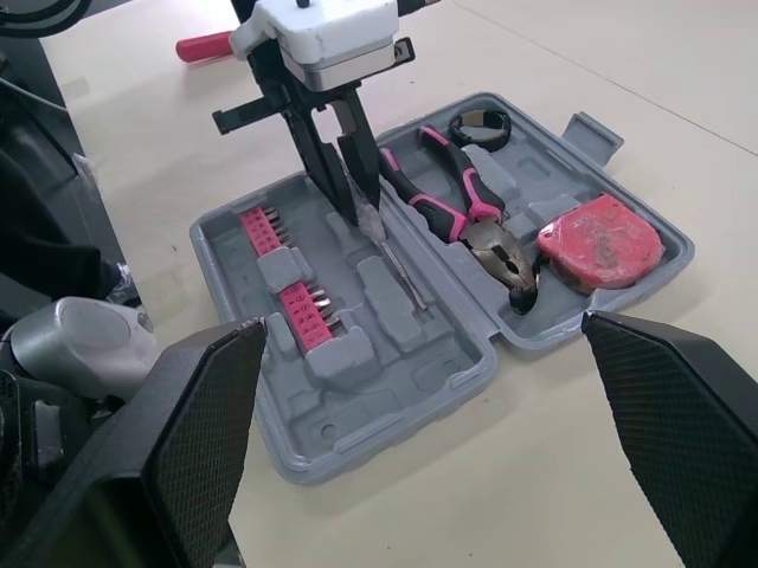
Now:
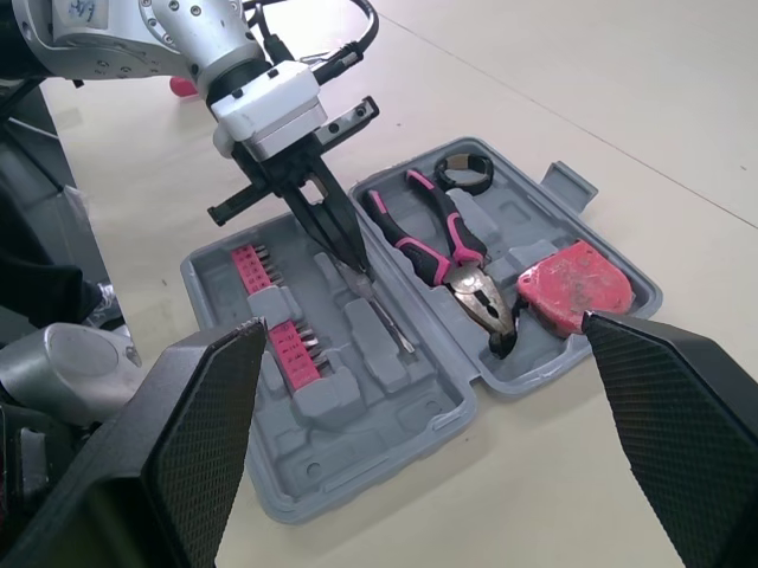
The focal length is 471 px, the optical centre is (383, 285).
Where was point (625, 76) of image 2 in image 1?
[653, 23]
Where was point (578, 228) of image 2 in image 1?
[602, 182]
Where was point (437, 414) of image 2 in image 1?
[455, 373]
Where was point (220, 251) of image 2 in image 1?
[229, 214]
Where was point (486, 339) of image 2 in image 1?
[505, 294]
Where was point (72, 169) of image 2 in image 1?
[80, 137]
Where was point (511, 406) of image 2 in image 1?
[532, 364]
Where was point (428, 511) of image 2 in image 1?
[446, 471]
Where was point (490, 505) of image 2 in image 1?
[512, 465]
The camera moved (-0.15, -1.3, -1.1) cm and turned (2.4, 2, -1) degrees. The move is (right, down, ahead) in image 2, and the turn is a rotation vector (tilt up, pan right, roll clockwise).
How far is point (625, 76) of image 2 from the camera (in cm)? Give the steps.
Match in image 1: (653, 23)
Lens distortion: small
Without the rotation = (653, 23) rotated by (-2.4, -2, 1) degrees = (630, 57)
Disparity in y = 57 - 76 = -19 px
Pixels from centre = 57 - 285 = -228 px
Depth = (focal length * move down - pixels from centre * move ahead) / disparity = (471 * (-1.3) - (-228) * (-1.1)) / (-19) = (-612.3 - 250.8) / (-19) = -863.1 / (-19) = 45.4 cm
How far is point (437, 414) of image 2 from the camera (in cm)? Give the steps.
Match in image 1: (455, 373)
Lens distortion: small
Without the rotation = (455, 373) rotated by (-2.4, -2, 1) degrees = (437, 394)
Disparity in y = 394 - 414 = -20 px
Pixels from centre = 394 - 285 = 109 px
Depth = (focal length * move down - pixels from centre * move ahead) / disparity = (471 * (-1.3) - 109 * (-1.1)) / (-20) = (-612.3 - (-119.9)) / (-20) = -492.4 / (-20) = 24.6 cm
